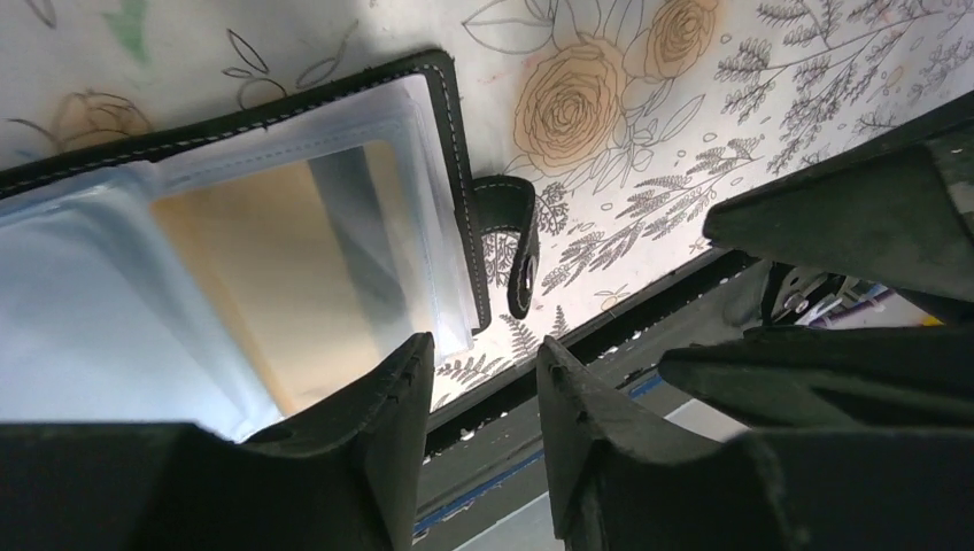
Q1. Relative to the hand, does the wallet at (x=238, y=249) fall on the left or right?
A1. left

